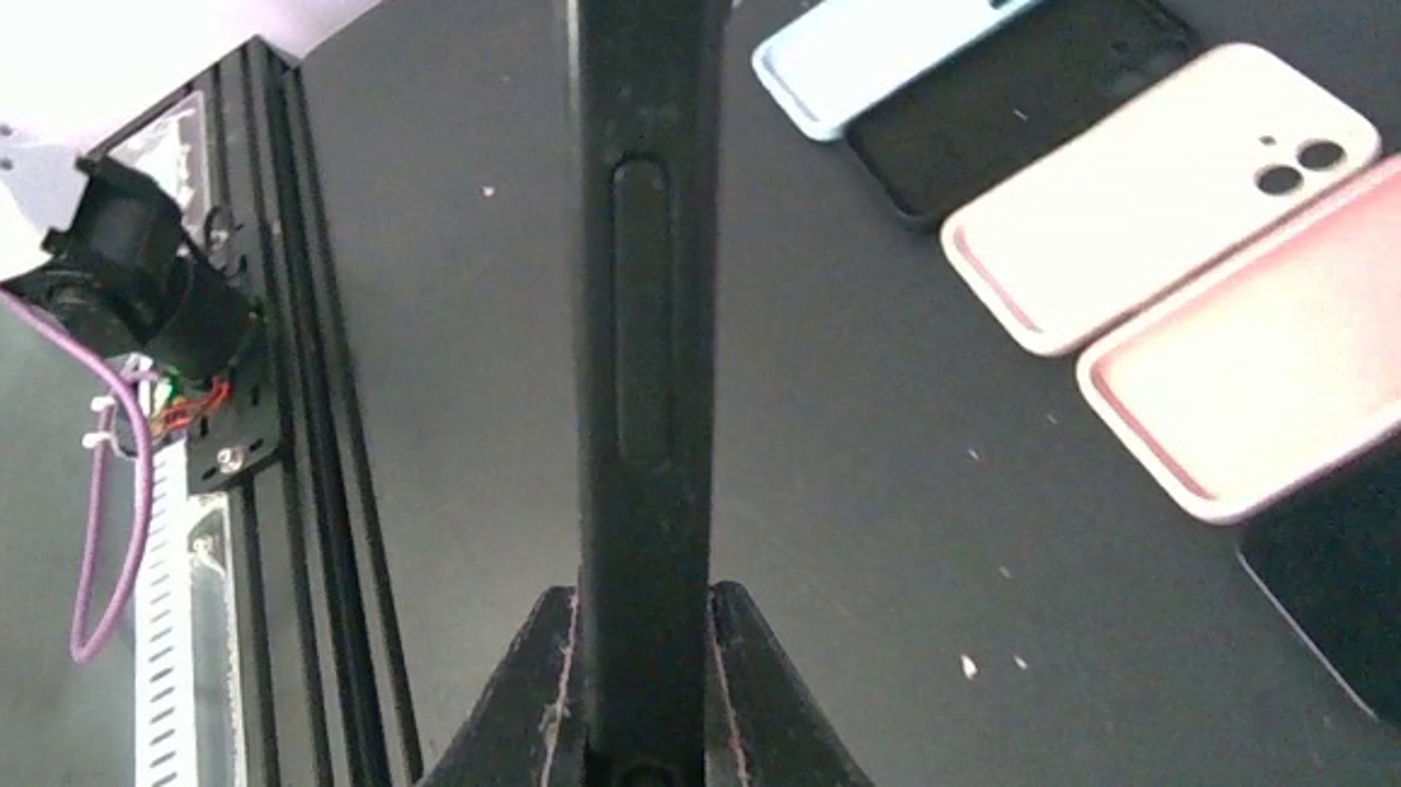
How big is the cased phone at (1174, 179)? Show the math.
True size ≈ 15.6 cm
Endpoints: (984, 300), (1321, 87)
Apparent size = √((1321 − 984)² + (300 − 87)²) = 399 px
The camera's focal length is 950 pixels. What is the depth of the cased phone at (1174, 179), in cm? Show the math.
Depth = focal length × true size / apparent size = 950 × 15.6 / 399 = 37.1 cm
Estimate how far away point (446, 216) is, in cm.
57.6
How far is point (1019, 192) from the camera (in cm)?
40.8
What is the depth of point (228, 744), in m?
0.461
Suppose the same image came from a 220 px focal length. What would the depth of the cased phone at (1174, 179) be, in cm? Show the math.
Depth = focal length × true size / apparent size = 220 × 15.6 / 399 = 8.6 cm
